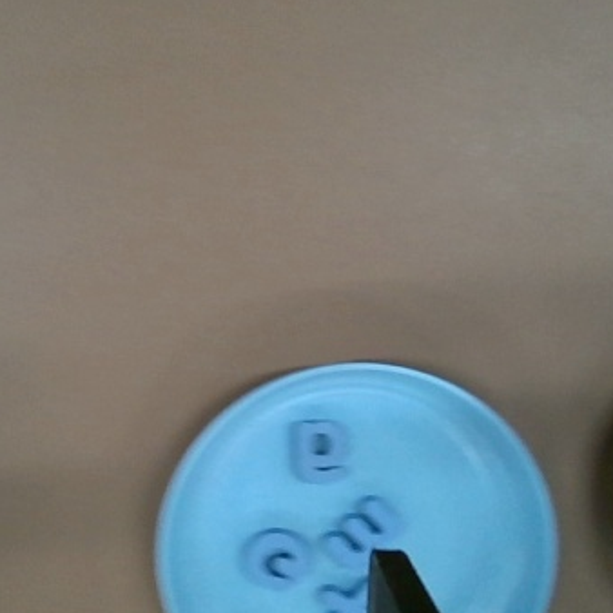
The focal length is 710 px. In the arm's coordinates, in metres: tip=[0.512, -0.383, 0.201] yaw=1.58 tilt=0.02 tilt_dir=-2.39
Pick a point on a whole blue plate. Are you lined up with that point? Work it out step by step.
Whole blue plate: pixel (492, 472)
Spot straight below the gripper: (194, 406)
Error right in the picture ≈ 0.151 m
Error up in the picture ≈ -0.033 m
Picture right, in the arm's axes = (cos(yaw), sin(yaw)) = (cos(1.58), sin(1.58)) = (-0.009, 1.000)
Picture up, in the arm's axes = (-sin(yaw), cos(yaw)) = (-1.000, -0.009)
Move = error right * picture right + error up * picture up = 0.151 * (-0.009, 1.000) + (-0.033) * (-1.000, -0.009) = (0.032, 0.151) m
New position = tip + move = (0.512, -0.383) + (0.032, 0.151) = (0.544, -0.232) m
Distance to move = sqrt(0.032^2 + 0.151^2) = 0.154 m
Lined up (within 0.02 m)? 0.154 >= 0.02, so no
